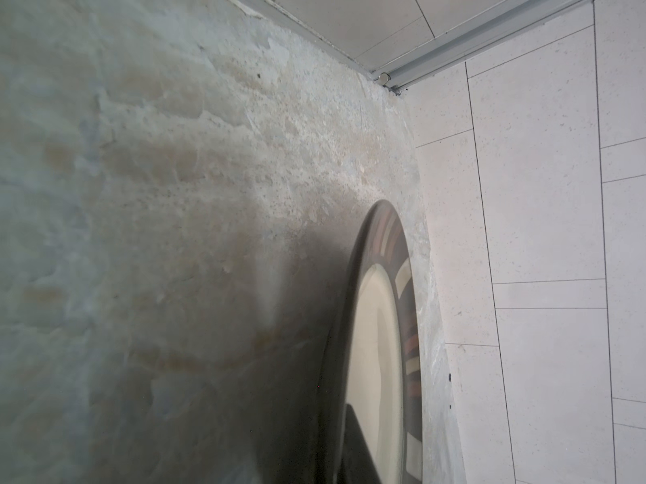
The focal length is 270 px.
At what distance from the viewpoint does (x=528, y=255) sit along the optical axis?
15.53 inches

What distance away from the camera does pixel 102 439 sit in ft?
0.23

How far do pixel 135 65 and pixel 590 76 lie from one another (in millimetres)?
462

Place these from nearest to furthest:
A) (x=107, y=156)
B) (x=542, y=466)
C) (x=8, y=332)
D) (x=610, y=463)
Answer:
(x=8, y=332), (x=107, y=156), (x=610, y=463), (x=542, y=466)

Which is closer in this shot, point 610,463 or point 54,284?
point 54,284

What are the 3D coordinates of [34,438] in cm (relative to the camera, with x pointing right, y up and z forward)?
(-6.8, -4.4, 6.2)

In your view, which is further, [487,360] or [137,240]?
[487,360]

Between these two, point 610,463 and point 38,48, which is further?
point 610,463

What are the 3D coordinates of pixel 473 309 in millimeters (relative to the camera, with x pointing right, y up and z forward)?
(248, -106, 444)

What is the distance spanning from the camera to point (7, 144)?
0.217 ft

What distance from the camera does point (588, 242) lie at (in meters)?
0.36

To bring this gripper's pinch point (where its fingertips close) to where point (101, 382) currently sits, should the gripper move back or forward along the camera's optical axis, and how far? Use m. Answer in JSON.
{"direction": "back", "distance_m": 0.020}

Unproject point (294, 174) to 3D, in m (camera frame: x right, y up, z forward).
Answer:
(-0.016, 0.035, 0.153)

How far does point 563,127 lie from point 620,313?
240mm

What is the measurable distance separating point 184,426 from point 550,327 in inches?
19.42

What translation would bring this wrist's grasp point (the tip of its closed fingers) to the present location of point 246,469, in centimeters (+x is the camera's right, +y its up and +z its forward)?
(-3.1, -3.2, 1.3)

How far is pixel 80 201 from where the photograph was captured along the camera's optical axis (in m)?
0.08

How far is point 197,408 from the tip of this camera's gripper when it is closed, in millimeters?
44

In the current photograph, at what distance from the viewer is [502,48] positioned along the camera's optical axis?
13.98 inches

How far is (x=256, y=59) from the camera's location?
141 mm

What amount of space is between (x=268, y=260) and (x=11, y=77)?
91 millimetres

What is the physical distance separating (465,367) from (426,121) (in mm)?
391

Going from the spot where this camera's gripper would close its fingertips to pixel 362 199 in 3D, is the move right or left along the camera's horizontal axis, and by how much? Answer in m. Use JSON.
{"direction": "right", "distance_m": 0.032}

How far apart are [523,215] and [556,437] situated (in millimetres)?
331

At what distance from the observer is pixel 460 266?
1.451ft

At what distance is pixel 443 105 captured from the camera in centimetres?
40.2

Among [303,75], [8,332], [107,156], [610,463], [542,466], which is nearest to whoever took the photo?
[8,332]
